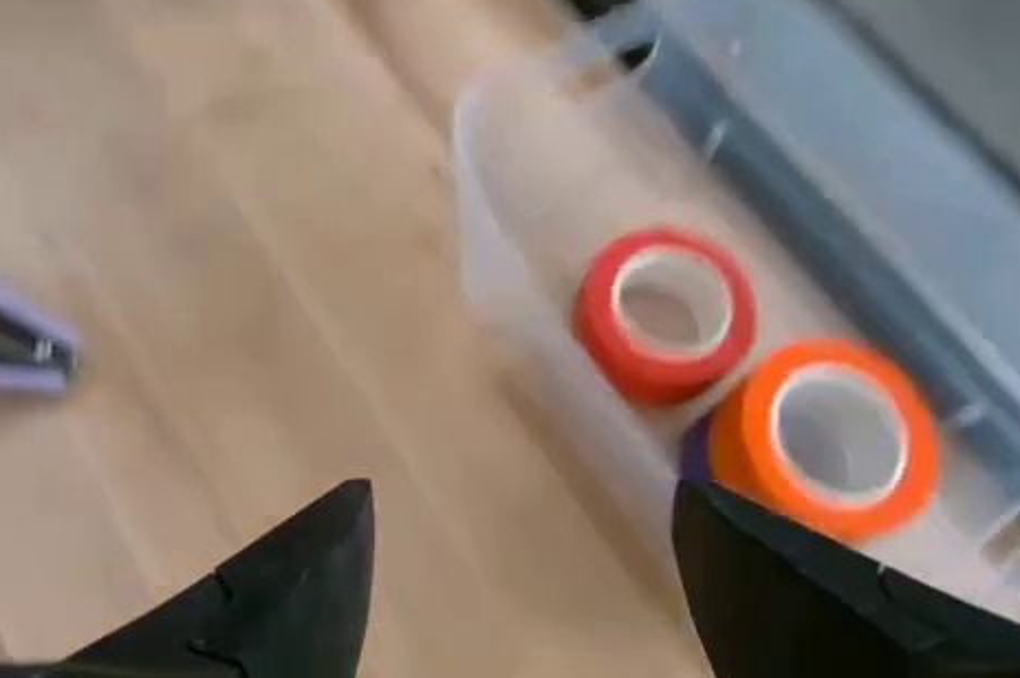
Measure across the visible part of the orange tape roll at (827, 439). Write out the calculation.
Real size ~ 6.4 cm
Edge pixels: (735, 390), (935, 484)
Size in pixels = sqrt((935 - 735)**2 + (484 - 390)**2) = 221 px
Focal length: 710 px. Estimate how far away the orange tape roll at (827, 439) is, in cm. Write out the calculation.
Depth = focal length * real size / size in pixels = 710 * 6.4 / 221 = 20.6 cm
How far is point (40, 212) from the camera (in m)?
0.276
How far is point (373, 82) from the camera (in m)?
0.316
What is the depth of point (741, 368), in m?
0.273
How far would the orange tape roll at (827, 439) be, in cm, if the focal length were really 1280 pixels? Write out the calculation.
Depth = focal length * real size / size in pixels = 1280 * 6.4 / 221 = 37.1 cm
